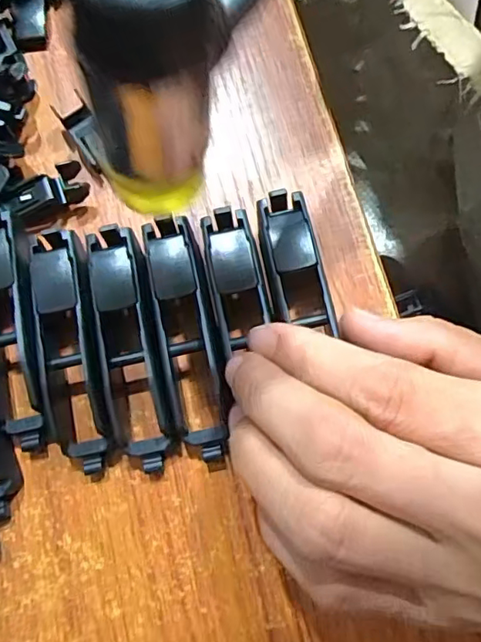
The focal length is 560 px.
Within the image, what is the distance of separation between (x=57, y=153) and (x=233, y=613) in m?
0.161

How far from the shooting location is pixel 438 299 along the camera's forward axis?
0.480m

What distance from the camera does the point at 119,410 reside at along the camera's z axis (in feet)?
0.582

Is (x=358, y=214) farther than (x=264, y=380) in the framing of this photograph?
Yes

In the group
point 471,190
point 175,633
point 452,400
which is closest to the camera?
point 452,400

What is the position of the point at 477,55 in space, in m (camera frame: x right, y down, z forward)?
(0.121, -0.135, 0.282)

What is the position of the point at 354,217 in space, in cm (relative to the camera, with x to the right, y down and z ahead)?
(3.8, -3.4, 18.5)

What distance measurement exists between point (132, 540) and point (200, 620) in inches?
1.18

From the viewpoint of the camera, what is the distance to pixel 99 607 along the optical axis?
0.549ft

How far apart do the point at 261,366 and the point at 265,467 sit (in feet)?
0.084

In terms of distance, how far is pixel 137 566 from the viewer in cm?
16.9

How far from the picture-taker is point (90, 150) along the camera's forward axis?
187 millimetres

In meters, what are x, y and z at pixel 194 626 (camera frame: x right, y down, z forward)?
(-0.013, 0.089, 0.165)

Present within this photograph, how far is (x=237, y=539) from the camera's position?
16.8 cm

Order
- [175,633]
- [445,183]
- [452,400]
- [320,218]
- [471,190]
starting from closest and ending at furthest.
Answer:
[452,400], [175,633], [320,218], [471,190], [445,183]

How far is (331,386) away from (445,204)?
364 mm

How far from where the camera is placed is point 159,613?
0.544 feet

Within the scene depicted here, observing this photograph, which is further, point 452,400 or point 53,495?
point 53,495

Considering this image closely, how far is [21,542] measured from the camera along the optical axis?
0.565 feet

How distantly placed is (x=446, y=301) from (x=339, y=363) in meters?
0.375

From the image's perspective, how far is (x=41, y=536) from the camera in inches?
6.79

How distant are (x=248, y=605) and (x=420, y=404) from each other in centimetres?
8.5
